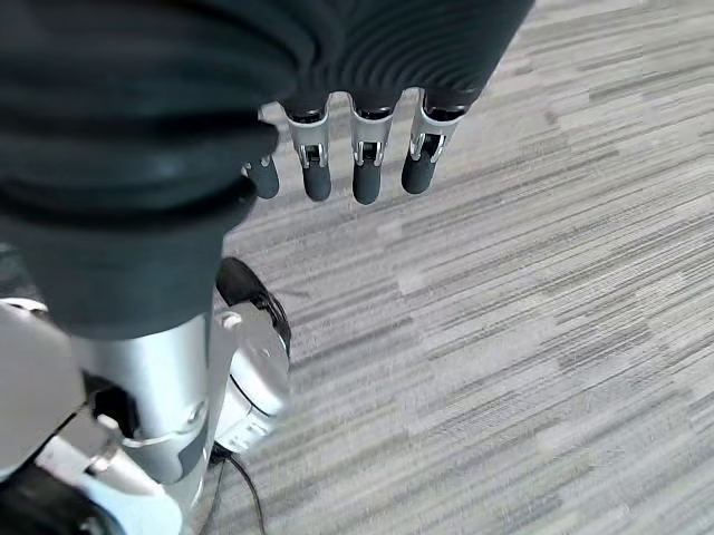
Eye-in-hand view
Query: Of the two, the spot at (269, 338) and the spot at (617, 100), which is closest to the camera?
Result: spot at (269, 338)
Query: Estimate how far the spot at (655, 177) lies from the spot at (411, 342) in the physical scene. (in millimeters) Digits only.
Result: 580
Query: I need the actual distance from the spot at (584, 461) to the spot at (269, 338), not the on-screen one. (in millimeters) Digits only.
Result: 600
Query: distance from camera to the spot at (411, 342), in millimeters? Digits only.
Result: 600
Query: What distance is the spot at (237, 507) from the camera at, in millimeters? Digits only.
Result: 544
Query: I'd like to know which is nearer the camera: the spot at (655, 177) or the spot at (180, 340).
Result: spot at (180, 340)
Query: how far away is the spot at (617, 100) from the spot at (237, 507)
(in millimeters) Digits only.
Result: 1006
